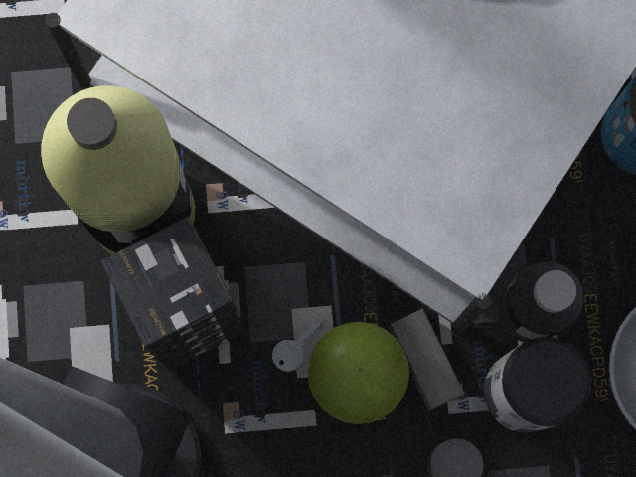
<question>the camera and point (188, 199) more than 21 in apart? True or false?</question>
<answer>true</answer>
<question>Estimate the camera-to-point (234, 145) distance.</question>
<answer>49.7 in</answer>
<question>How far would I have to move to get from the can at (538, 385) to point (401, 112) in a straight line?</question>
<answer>8.8 in</answer>
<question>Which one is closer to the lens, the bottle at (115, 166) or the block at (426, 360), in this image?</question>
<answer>the bottle</answer>
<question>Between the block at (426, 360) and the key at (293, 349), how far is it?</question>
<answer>4.3 in</answer>
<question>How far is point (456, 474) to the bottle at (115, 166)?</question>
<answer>15.5 in</answer>
